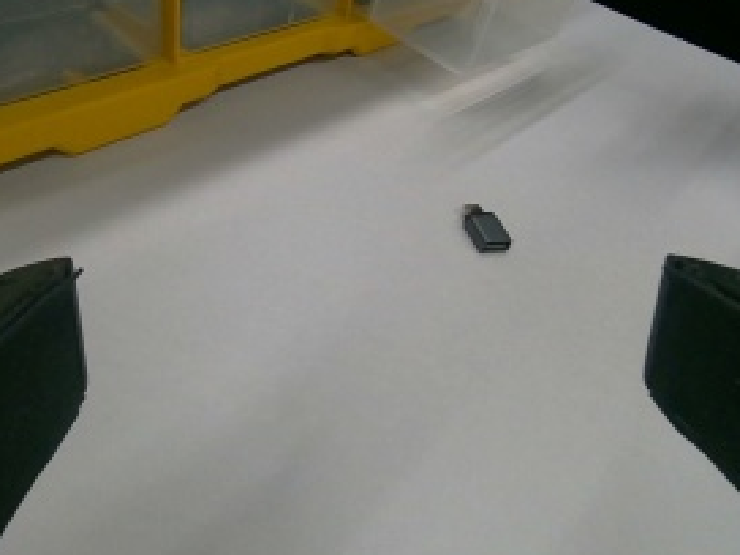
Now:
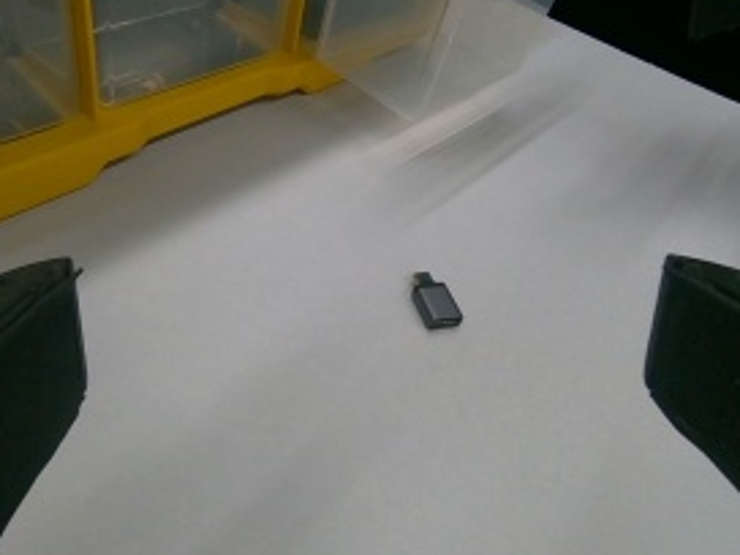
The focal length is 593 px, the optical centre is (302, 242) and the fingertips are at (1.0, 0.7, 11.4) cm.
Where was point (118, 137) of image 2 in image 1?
[194, 80]
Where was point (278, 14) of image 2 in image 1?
out of view
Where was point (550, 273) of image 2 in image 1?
[590, 212]
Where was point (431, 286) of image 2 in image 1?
[481, 214]
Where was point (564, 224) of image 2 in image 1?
[601, 173]
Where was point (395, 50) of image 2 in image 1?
[440, 19]
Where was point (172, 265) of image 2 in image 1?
[244, 194]
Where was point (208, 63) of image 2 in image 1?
[269, 22]
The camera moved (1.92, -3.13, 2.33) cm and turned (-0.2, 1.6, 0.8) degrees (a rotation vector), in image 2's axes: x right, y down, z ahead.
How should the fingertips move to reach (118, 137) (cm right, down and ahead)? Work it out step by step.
In image 1: (194, 80)
Lens distortion: small
With the camera's turn undone = (194, 80) rotated by (0.2, -1.6, -0.8) degrees = (174, 79)
Shift in y = 79 - 137 = -58 px
Pixels from centre = 79 - 242 = -163 px
Depth = (focal length × move down - pixels from centre × move ahead) / shift = (593 × (-3.13) - (-163) × 2.33) / (-58) = (-1856.09 - (-379.79)) / (-58) = -1476.3 / (-58) = 25.5 cm
Right of the camera = (x - centre x) × depth / focal length = (118 - 302) × 25.5 / 593 = -7.9 cm
Down from the camera = (y - centre y) × depth / focal length = (137 - 242) × 25.5 / 593 = -4.5 cm
From the fingertips = (right, down, depth) - fingertips = (-7.9, -4.5, 25.5) - (1.0, 0.7, 11.4) = (-8.9, -5.2, 14.1) cm
Is that point where the fingertips would close? no
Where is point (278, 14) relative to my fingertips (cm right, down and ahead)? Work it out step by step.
In image 1: out of view, so can't triangulate
Estimated depth ≈ 30.3 cm
Right of the camera = (x - centre x) × depth / focal length = (278 - 302) × 30.3 / 593 = -1.2 cm
Down from the camera = (y - centre y) × depth / focal length = (14 - 242) × 30.3 / 593 = -11.6 cm
From the fingertips = (right, down, depth) - fingertips = (-1.2, -11.6, 30.3) - (1.0, 0.7, 11.4) = (-2.2, -12.3, 18.9) cm
Is that point where the fingertips would close? no
